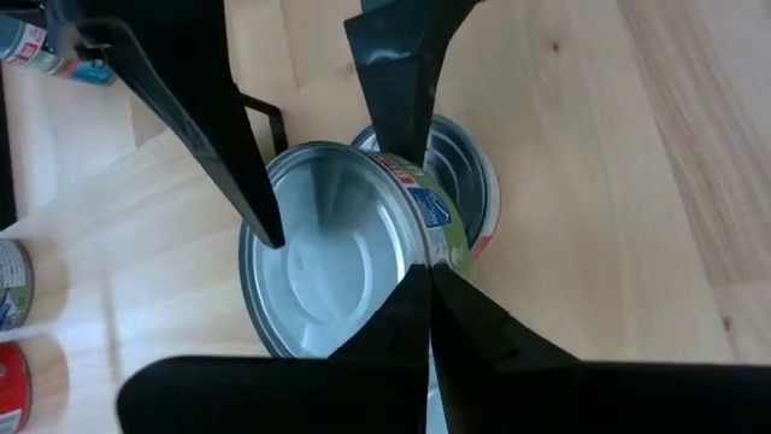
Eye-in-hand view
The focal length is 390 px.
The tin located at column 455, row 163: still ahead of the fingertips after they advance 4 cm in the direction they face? Yes.
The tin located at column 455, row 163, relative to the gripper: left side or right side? Right.
